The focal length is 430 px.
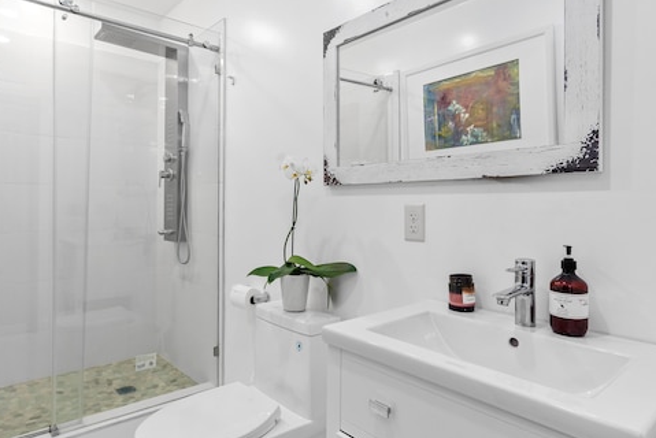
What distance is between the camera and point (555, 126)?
1122mm

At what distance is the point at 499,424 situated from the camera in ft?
2.50

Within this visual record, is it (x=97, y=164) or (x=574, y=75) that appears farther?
(x=97, y=164)

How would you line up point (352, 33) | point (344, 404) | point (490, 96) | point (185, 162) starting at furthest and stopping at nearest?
1. point (185, 162)
2. point (352, 33)
3. point (490, 96)
4. point (344, 404)

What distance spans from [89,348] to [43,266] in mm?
552

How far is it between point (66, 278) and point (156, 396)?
0.77 m

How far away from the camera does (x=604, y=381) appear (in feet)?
3.06

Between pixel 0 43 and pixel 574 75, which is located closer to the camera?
pixel 574 75

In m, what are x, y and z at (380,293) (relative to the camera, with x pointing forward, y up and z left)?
(1.52, -0.26, -0.18)

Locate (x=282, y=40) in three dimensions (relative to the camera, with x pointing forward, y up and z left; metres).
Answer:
(1.93, 0.80, 0.21)

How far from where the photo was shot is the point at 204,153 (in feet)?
7.91

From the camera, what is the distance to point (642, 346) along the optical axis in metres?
0.96

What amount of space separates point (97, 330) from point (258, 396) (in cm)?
110

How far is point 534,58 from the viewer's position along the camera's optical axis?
3.81 ft

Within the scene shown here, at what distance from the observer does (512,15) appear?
121cm

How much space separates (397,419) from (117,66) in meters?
2.16

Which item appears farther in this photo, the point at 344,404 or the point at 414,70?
the point at 414,70

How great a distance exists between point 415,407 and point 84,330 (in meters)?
1.85

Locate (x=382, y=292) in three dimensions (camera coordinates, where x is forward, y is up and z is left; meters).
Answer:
(1.51, -0.25, -0.18)

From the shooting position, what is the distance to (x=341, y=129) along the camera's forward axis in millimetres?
1645

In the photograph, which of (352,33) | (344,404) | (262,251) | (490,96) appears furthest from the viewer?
(262,251)

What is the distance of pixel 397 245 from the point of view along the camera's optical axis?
1.46m

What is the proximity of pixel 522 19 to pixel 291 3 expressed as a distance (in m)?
1.05
